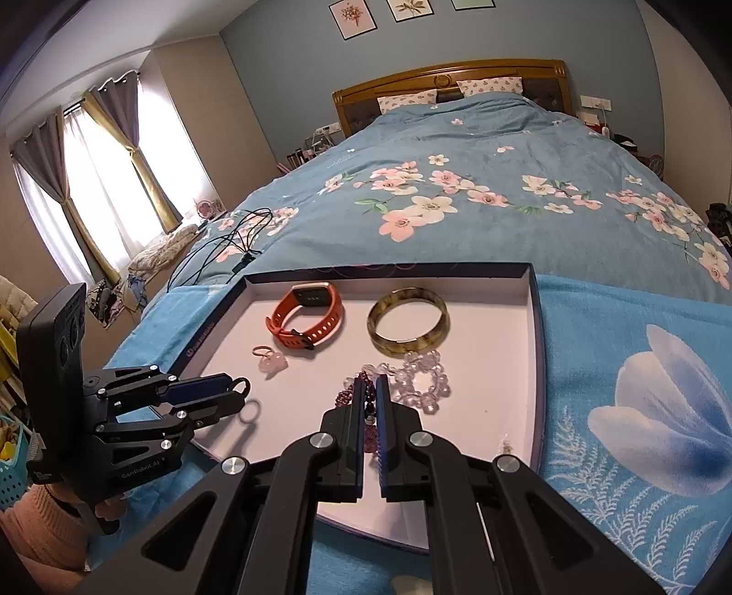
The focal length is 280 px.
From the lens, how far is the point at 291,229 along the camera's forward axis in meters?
0.568

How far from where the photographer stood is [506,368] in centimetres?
16.0

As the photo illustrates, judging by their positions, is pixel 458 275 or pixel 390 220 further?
pixel 390 220

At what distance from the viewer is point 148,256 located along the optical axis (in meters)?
1.658

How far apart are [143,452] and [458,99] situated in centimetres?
213.1

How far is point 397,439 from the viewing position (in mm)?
82

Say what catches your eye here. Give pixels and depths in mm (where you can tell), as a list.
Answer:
- pink ring [270, 359]
- purple beaded bracelet [342, 398]
- floral bedspread [458, 192]: 511 mm
- orange watch [307, 318]
- brown bangle [407, 327]
- clear bead bracelet [423, 380]

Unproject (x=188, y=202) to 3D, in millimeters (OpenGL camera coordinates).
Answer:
(-1693, 1079, -2109)

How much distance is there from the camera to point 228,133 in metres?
1.957

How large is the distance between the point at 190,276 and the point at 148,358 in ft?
1.713

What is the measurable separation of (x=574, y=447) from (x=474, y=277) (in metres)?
0.140

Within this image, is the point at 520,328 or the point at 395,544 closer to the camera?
the point at 395,544

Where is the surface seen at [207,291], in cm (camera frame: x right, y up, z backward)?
(-25.1, 4.0, -39.1)

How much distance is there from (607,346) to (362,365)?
17.7 centimetres

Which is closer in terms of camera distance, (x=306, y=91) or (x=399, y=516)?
(x=399, y=516)

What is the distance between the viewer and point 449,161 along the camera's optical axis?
2.272 ft

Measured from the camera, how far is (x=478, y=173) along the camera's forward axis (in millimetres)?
623

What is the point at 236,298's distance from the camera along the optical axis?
0.297m
